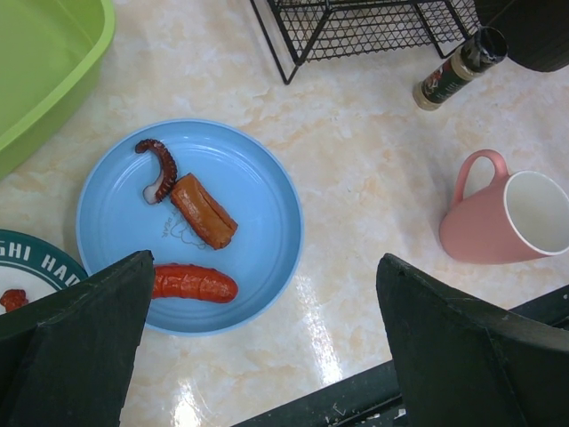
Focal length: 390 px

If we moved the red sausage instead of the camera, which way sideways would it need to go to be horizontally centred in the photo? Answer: Right.
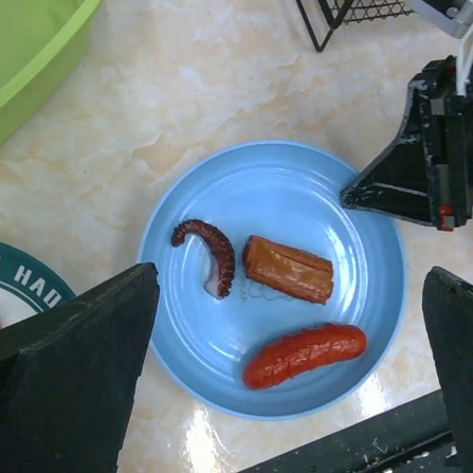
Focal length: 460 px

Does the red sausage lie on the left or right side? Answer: Right.
